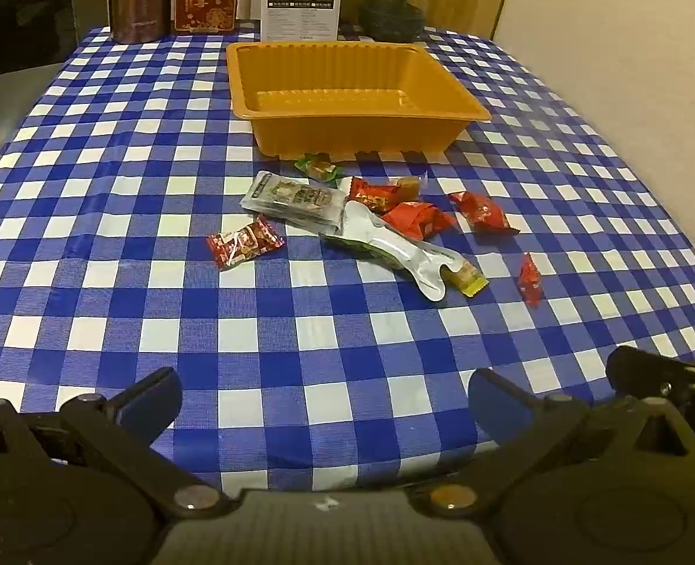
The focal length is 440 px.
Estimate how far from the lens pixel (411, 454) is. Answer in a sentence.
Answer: Pixel (411, 454) lies at roughly 25.9 centimetres from the camera.
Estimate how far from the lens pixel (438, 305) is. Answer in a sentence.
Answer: Pixel (438, 305) lies at roughly 34.0 centimetres from the camera.
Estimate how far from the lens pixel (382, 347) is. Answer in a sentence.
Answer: Pixel (382, 347) lies at roughly 30.8 centimetres from the camera.
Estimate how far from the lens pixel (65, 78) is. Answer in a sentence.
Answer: Pixel (65, 78) lies at roughly 50.1 centimetres from the camera.
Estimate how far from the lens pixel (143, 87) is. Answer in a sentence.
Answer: Pixel (143, 87) lies at roughly 50.5 centimetres from the camera.
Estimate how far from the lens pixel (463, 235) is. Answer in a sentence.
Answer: Pixel (463, 235) lies at roughly 40.1 centimetres from the camera.
